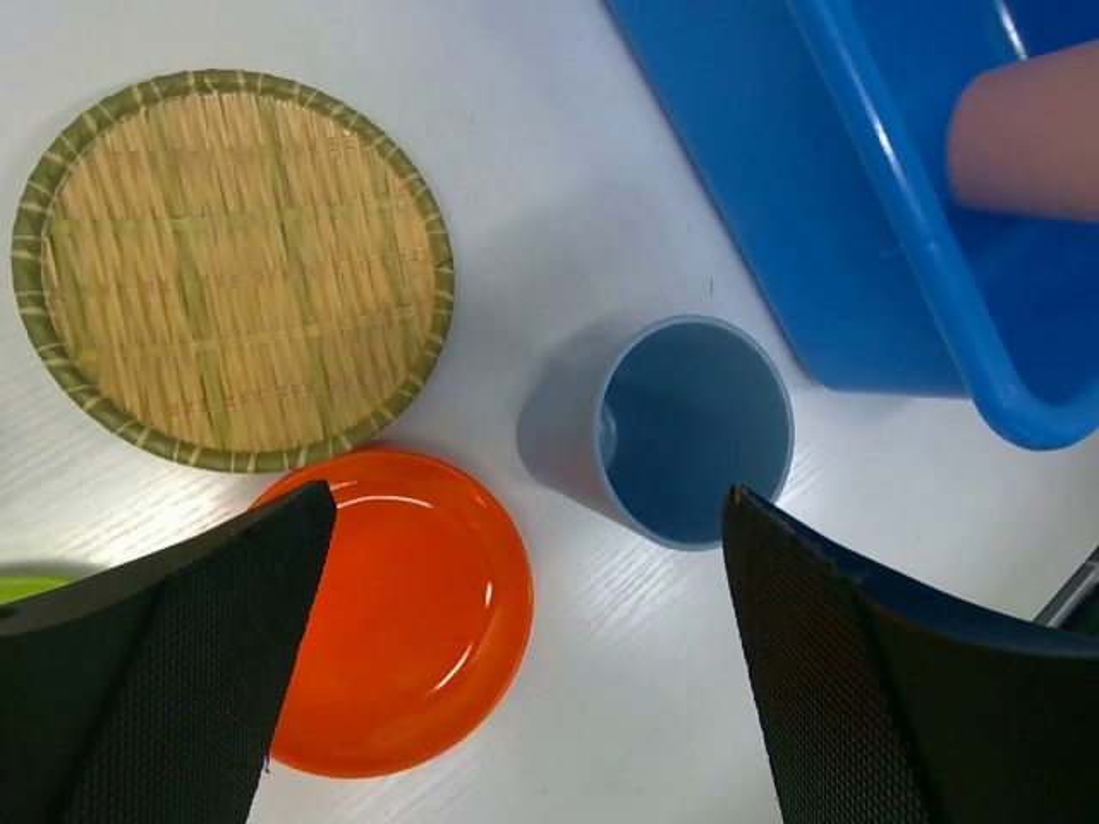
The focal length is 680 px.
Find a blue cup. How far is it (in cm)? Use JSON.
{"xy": [661, 416], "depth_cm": 33.5}
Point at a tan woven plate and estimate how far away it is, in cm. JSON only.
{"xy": [234, 266], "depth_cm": 30.3}
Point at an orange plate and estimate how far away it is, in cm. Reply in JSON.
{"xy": [418, 634], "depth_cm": 32.6}
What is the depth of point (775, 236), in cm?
35.8
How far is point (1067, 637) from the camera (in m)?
0.070
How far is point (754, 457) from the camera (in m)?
0.275
